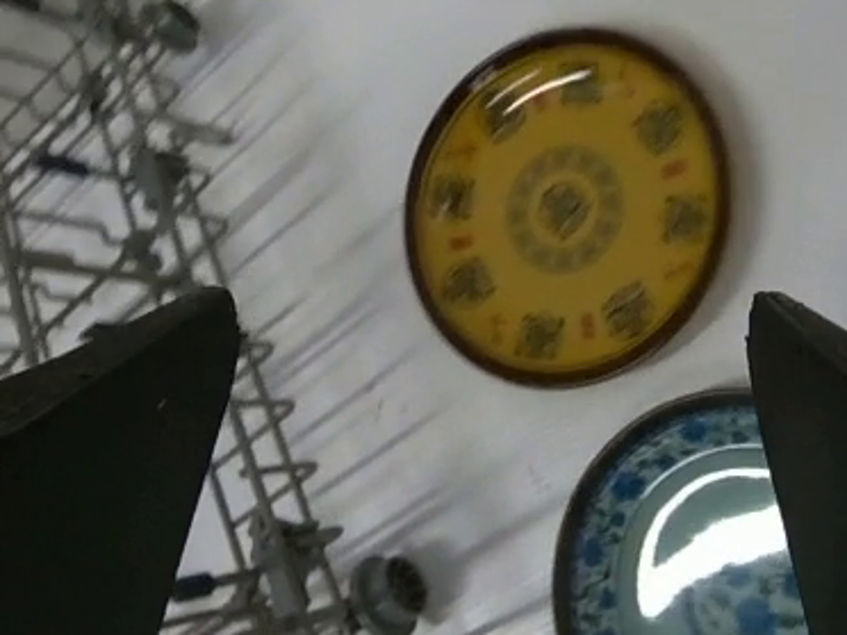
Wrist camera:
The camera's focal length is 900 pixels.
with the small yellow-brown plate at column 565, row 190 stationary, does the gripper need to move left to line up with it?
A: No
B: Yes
A
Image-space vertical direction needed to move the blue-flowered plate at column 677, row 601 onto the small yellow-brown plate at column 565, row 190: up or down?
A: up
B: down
A
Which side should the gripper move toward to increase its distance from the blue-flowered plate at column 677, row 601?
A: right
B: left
B
